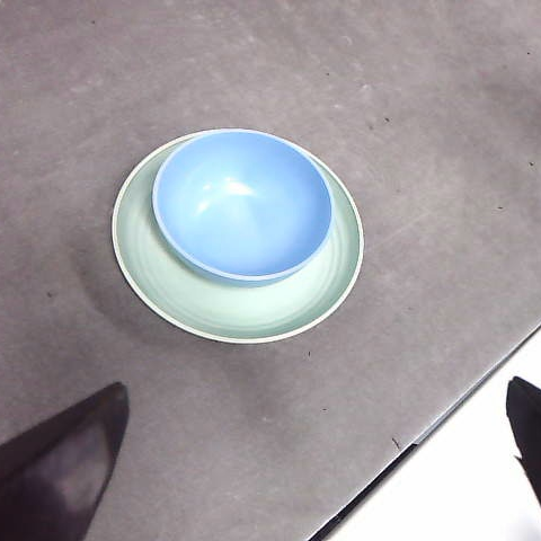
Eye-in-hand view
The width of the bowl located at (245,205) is 14 cm.
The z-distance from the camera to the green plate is 40 cm.
